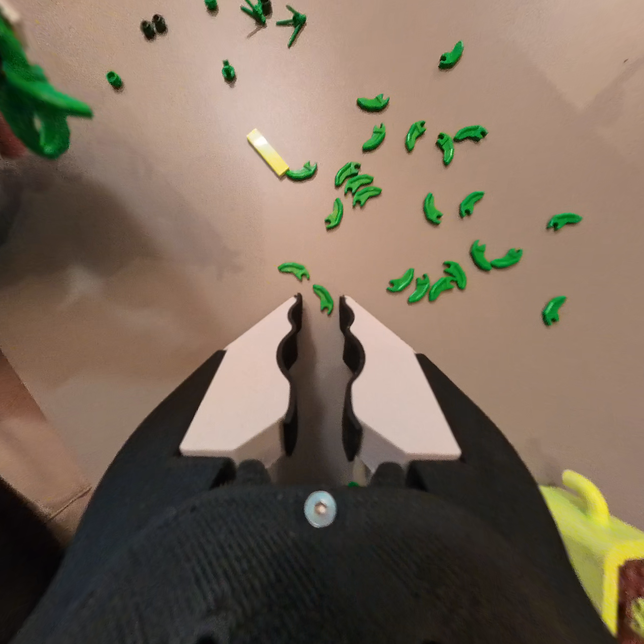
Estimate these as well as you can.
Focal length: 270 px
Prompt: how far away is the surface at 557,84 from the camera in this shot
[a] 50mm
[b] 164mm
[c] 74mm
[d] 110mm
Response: b

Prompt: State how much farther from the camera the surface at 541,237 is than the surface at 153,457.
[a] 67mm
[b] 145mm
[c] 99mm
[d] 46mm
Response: c

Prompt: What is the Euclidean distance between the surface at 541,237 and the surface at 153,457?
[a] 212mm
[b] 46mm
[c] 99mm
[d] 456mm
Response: a

